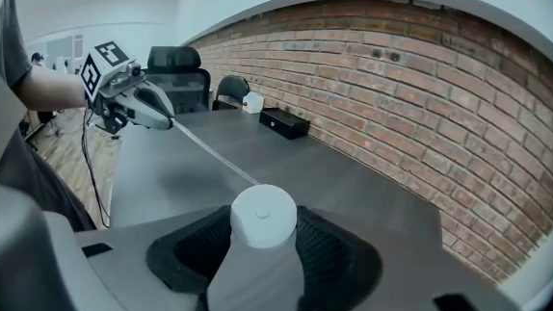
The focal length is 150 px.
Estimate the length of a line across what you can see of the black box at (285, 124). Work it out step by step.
Physical span ≈ 26.6 cm
Endpoints: (260, 113), (306, 133)
Span in the image = √((306 - 260)² + (133 - 113)²) = 50 px
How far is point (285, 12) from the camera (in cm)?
71.4
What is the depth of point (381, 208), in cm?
33.7
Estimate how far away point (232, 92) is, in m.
1.174
